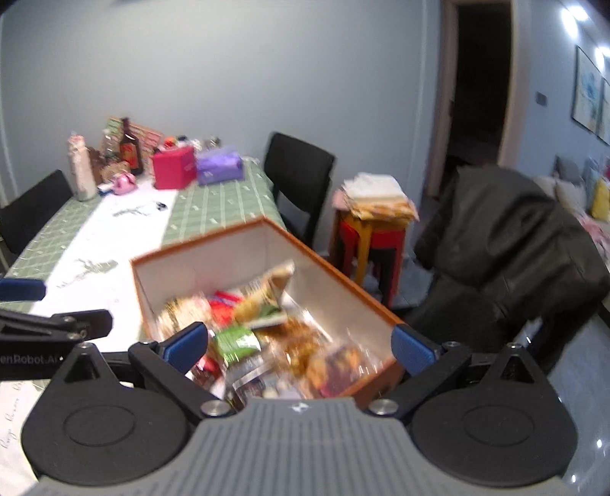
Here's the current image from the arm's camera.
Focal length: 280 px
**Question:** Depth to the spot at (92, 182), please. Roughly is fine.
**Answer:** 81 centimetres

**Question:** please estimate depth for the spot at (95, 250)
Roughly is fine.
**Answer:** 57 centimetres

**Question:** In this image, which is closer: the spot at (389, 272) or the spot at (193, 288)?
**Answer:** The spot at (193, 288)

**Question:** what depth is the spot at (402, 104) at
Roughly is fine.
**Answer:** 115 centimetres

